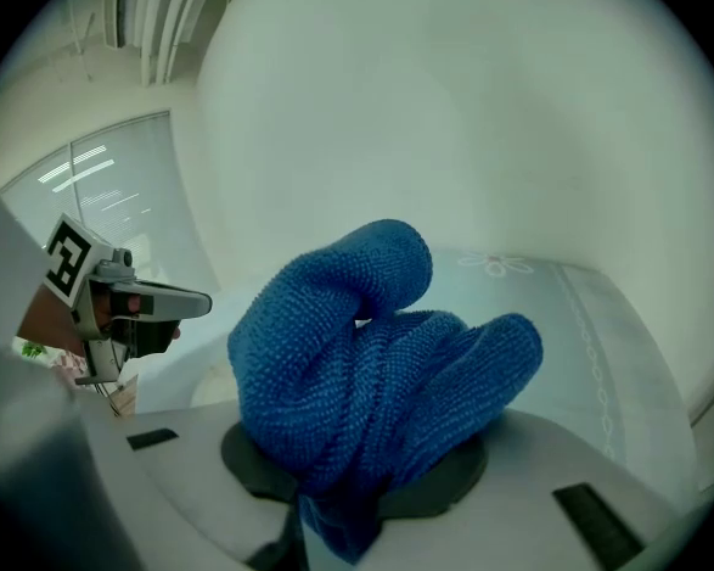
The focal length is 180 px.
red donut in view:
0
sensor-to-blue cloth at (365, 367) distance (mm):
62
